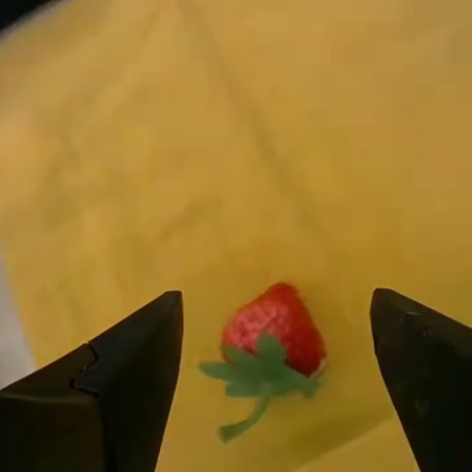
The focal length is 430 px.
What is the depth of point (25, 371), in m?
0.159
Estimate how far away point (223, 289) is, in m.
0.155
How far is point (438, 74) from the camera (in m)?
0.163
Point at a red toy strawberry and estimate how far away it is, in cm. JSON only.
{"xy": [273, 342], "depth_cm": 13.8}
